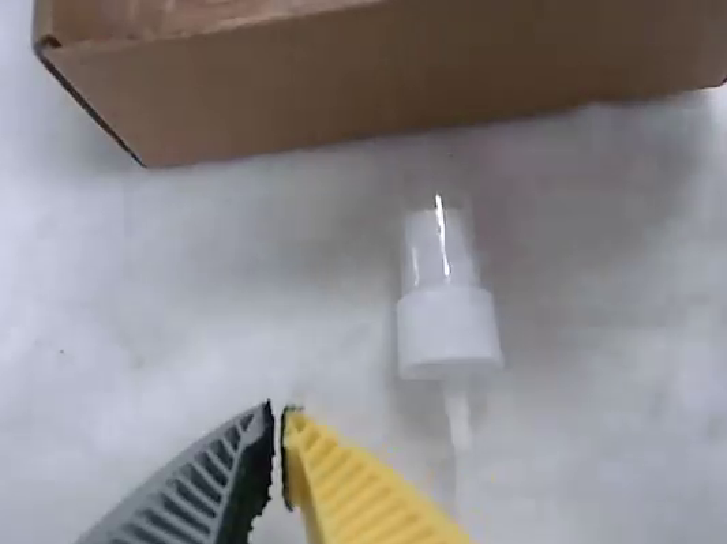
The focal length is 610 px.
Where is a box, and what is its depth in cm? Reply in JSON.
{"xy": [358, 82], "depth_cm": 15.1}
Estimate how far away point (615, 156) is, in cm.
16.5
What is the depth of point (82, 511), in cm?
16.0
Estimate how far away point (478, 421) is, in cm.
15.1
